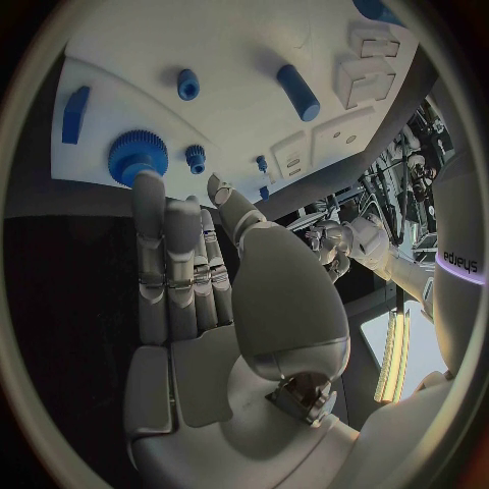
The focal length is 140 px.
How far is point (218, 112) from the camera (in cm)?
9.8
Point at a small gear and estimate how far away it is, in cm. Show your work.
Position in the image: (196, 156)
Edge pixels: (195, 145), (195, 174)
Apparent span = 174 − 145 = 29 px
Physical span ≈ 2.6 cm
Distance from the camera = focal length × physical span / apparent span = 140 × 2.6 / 29 = 12.6 cm
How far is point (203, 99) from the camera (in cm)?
8.3
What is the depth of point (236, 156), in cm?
17.3
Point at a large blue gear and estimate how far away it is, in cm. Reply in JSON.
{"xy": [139, 154], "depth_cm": 9.3}
